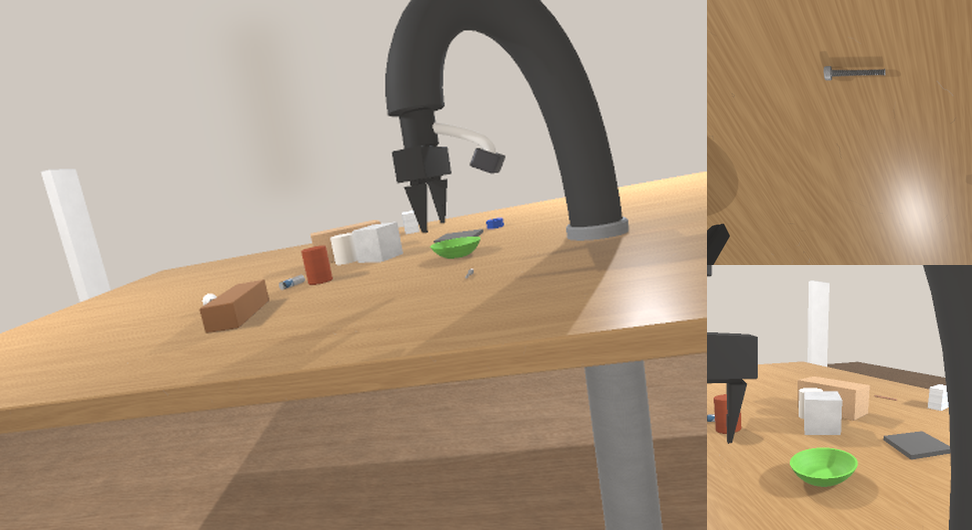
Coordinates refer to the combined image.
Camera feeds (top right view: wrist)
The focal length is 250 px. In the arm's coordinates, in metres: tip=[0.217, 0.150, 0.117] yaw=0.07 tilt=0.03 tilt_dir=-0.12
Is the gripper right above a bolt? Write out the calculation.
Bolt: at (849, 73)
Where the gripper would land: (859, 126)
Offset right in the picture ≈ -0.002 m
Offset up in the picture ≈ 0.037 m
Picture right, in the arm's axes = (cos(yaw), sin(yaw)) = (cos(0.07), sin(0.07)) = (0.998, 0.070)
Picture up, in the arm's axes = (-sin(yaw), cos(yaw)) = (-0.070, 0.998)
Move = offset right × picture right + offset up × picture up = -0.002 × (0.998, 0.070) + 0.037 × (-0.070, 0.998) = (-0.005, 0.037) m
Goal = tip + move = (0.217, 0.150) + (-0.005, 0.037) = (0.212, 0.187) m
Length of the move = √((-0.005)² + 0.037²) = 0.037 m
Lined up (within 0.02 m)? 0.037 ≥ 0.02, so no
